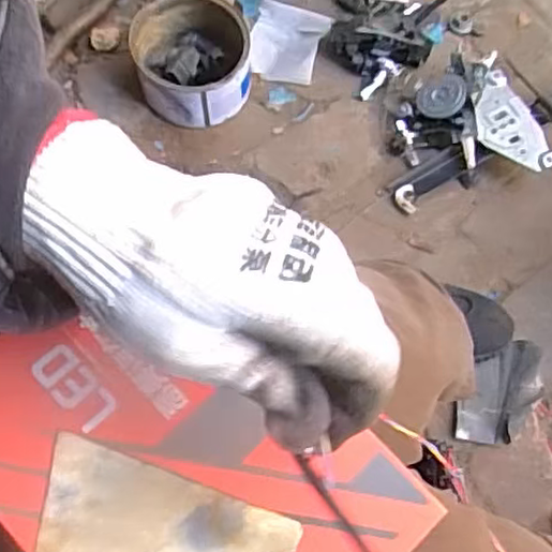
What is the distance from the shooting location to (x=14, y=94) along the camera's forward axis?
0.25 meters

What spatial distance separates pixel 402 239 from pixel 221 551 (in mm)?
682

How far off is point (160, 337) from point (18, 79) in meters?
0.10

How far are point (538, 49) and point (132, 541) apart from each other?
989mm

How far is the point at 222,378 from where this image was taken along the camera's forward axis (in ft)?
0.81

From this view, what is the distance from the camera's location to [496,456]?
2.732 ft

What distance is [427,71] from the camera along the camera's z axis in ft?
3.35

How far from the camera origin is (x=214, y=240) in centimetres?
23.4

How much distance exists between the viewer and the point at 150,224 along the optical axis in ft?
0.79

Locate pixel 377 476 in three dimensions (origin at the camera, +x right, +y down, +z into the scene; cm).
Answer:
(4.9, 9.6, 33.2)

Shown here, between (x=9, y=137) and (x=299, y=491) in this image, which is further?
(x=299, y=491)

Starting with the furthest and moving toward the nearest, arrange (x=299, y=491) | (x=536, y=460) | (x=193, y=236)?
(x=536, y=460) → (x=299, y=491) → (x=193, y=236)

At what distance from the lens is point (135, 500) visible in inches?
12.85

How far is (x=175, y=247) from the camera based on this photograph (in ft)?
0.77

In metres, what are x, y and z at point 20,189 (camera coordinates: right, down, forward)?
(-0.083, -0.028, 0.241)

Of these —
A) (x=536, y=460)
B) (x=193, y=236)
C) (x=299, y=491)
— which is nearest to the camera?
(x=193, y=236)

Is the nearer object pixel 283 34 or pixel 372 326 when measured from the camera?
pixel 372 326

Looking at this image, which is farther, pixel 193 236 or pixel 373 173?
pixel 373 173

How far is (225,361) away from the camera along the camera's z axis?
24.4cm

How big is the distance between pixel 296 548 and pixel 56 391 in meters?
0.14

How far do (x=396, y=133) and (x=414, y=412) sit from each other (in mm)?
658

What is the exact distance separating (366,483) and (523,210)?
72.5 centimetres

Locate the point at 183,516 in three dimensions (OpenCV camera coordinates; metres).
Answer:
(-0.042, 0.111, 0.324)
